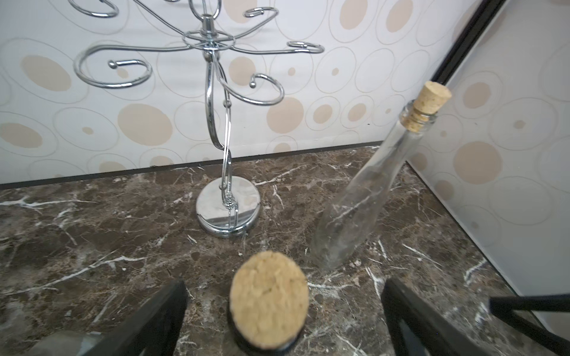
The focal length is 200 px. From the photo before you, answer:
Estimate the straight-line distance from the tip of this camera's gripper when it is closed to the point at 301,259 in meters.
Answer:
0.332

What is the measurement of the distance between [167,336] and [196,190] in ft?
1.406

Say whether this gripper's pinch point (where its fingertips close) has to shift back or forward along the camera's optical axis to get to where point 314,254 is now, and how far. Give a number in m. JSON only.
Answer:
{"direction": "forward", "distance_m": 0.313}

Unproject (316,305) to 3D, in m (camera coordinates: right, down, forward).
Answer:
(0.061, 0.217, 0.360)

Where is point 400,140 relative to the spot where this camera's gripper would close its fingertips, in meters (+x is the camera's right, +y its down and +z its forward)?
(0.115, -0.084, 0.099)

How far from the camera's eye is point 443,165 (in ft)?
1.944

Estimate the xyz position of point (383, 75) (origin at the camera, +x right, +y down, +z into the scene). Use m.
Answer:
(0.266, -0.249, 0.525)

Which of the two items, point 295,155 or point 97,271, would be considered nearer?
point 97,271

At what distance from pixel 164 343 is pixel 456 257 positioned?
58.2cm

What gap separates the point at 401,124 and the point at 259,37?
1.086 feet

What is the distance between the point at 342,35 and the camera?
0.426 meters

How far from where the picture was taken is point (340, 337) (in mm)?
335

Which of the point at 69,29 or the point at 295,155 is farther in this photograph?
the point at 295,155

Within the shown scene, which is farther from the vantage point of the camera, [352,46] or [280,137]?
[280,137]

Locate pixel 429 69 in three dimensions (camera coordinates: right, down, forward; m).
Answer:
(0.398, -0.275, 0.542)

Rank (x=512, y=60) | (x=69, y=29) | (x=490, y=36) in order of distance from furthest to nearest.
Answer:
(x=490, y=36)
(x=512, y=60)
(x=69, y=29)

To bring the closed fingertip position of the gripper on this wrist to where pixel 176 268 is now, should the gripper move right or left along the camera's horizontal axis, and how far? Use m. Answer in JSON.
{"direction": "left", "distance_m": 0.198}

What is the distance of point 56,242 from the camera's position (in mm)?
374

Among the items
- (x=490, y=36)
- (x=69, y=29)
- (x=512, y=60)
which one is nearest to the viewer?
(x=69, y=29)

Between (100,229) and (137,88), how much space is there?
0.275 m

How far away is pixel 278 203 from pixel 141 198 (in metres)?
0.310

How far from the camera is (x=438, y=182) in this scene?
61.2 cm

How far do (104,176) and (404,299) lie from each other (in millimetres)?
621

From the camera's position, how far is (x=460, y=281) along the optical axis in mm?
415

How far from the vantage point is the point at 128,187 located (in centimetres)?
46.3

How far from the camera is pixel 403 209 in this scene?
0.512 metres

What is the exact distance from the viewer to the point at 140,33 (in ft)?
1.118
